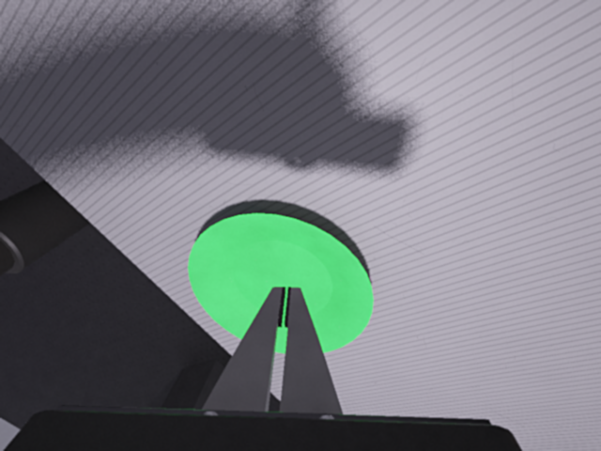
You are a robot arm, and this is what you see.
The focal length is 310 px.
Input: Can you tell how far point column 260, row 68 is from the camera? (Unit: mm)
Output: 234mm, roughly.
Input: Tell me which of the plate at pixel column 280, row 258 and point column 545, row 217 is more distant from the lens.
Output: The plate at pixel column 280, row 258 lies farther out.
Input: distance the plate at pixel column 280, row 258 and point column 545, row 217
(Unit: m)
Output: Around 0.238m.
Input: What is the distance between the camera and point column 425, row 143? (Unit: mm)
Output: It's roughly 239mm from the lens.
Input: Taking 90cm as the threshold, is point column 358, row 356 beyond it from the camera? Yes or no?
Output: no
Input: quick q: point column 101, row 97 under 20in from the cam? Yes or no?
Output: yes
